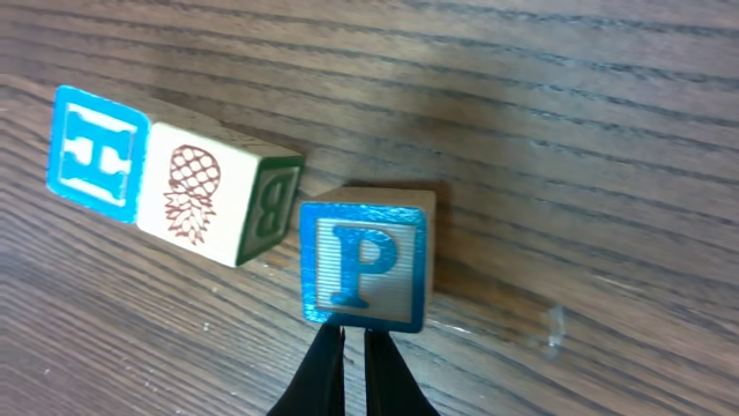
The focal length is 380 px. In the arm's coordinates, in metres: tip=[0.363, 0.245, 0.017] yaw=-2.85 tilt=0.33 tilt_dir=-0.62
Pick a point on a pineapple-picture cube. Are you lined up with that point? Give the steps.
Pineapple-picture cube: pixel (219, 184)
Where the gripper would land: (382, 304)
Offset right in the picture: about -0.036 m
Offset up in the picture: about 0.040 m
Picture right, in the arm's axes = (cos(yaw), sin(yaw)) = (cos(-2.85), sin(-2.85)) = (-0.958, -0.287)
Picture up, in the arm's axes = (-sin(yaw), cos(yaw)) = (0.287, -0.958)
Move = offset right * picture right + offset up * picture up = -0.036 * (-0.958, -0.287) + 0.040 * (0.287, -0.958) = (0.046, -0.028) m
New position = tip + move = (0.363, 0.245) + (0.046, -0.028) = (0.409, 0.217) m
Distance to move = sqrt(0.046^2 + (-0.028)^2) = 0.054 m
Lined up (within 0.02 m)? 0.054 >= 0.02, so no
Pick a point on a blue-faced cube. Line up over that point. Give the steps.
Blue-faced cube: pixel (365, 224)
Where the gripper would land: (382, 304)
Offset right in the picture: about 0.002 m
Offset up in the picture: about 0.033 m
Picture right, in the arm's axes = (cos(yaw), sin(yaw)) = (cos(-2.85), sin(-2.85)) = (-0.958, -0.287)
Picture up, in the arm's axes = (-sin(yaw), cos(yaw)) = (0.287, -0.958)
Move = offset right * picture right + offset up * picture up = 0.002 * (-0.958, -0.287) + 0.033 * (0.287, -0.958) = (0.008, -0.032) m
New position = tip + move = (0.363, 0.245) + (0.008, -0.032) = (0.371, 0.213) m
Distance to move = sqrt(0.008^2 + (-0.032)^2) = 0.033 m
Lined up to begin with (within 0.02 m)? 0.033 >= 0.02, so no
